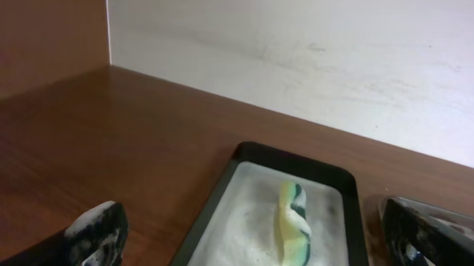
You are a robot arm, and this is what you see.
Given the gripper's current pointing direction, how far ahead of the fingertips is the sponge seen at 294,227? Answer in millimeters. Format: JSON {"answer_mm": 128}
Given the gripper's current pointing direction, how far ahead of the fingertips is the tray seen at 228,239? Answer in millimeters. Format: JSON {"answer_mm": 141}
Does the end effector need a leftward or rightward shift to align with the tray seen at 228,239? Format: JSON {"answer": "left"}
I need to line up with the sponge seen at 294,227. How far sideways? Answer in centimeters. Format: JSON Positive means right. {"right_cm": 4.0}
